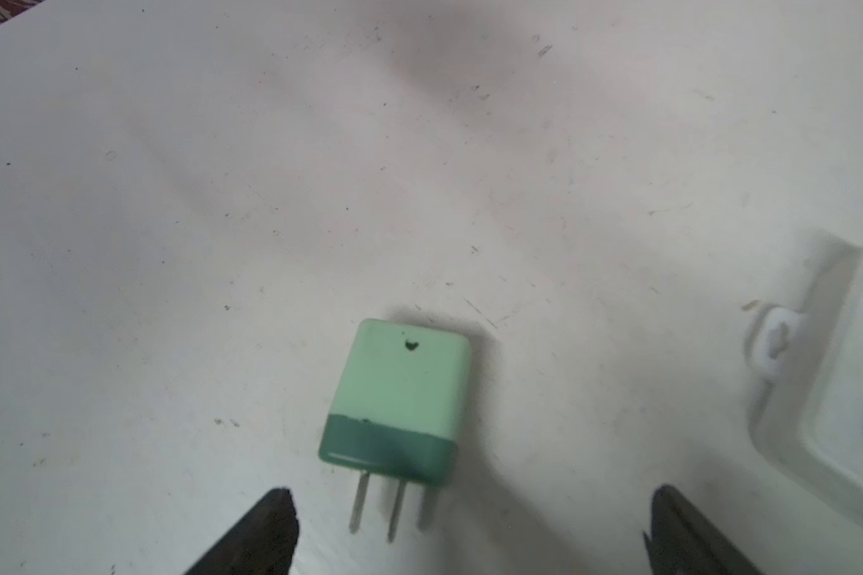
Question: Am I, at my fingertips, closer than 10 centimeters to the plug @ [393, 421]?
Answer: yes

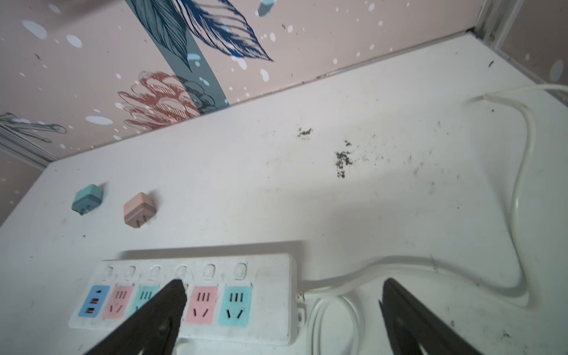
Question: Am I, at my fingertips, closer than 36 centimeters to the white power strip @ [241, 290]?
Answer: yes

